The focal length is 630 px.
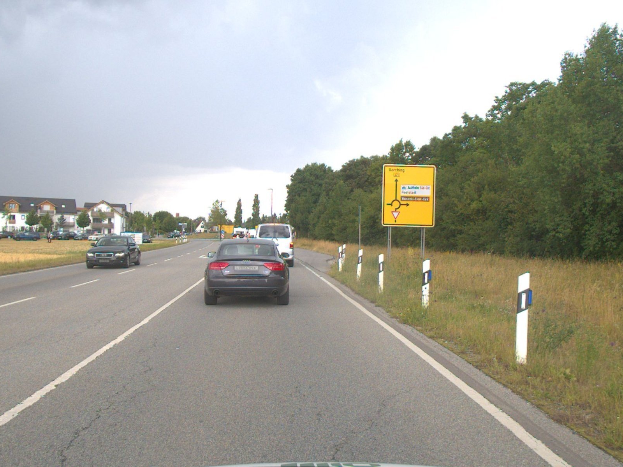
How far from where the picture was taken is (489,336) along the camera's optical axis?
30.9ft

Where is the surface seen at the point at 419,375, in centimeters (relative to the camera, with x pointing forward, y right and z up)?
(674, 115, -145)

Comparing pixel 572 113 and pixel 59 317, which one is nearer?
pixel 59 317

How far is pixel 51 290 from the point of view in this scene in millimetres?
17054

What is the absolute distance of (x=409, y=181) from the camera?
1236 inches

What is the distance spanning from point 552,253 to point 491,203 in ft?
18.8

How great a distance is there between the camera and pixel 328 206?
7664cm

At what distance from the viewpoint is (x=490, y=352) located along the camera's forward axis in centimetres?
806

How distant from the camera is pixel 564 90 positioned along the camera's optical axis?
27.7 m

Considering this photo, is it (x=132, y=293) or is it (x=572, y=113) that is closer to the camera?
(x=132, y=293)

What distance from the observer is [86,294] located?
15.9 m

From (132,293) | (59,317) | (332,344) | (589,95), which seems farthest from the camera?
(589,95)

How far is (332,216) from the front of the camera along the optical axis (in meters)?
76.6

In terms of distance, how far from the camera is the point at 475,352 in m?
8.23

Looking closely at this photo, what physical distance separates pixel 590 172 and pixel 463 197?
15.0 m

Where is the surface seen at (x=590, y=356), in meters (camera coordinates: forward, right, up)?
(7.18, 3.15, -1.33)

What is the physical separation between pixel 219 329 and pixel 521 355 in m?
4.76

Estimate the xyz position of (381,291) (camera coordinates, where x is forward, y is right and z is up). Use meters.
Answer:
(16.59, 1.84, -1.45)

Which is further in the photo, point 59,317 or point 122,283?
point 122,283

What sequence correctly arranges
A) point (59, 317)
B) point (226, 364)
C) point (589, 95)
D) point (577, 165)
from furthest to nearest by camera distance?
point (589, 95)
point (577, 165)
point (59, 317)
point (226, 364)

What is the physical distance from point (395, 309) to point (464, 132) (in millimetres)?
56725

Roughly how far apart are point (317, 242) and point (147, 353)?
6449 cm

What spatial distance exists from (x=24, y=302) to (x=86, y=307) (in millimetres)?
1780
